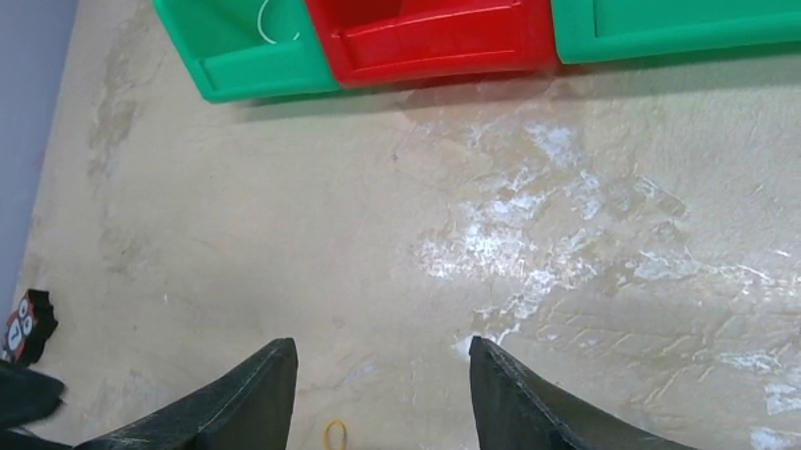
Q: To protect a centred gripper from the green plastic bin near <207, 1>, on which side should a bumper pad go, right or left?
A: Left
Q: If the green plastic bin near <207, 1> were dragged vertically to the bottom of the photo, would the bottom-right quarter contain it?
A: No
